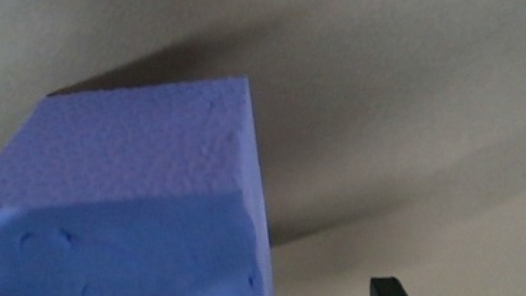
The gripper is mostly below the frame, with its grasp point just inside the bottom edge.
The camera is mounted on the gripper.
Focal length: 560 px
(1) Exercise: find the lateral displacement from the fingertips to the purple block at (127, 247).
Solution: left 12 millimeters
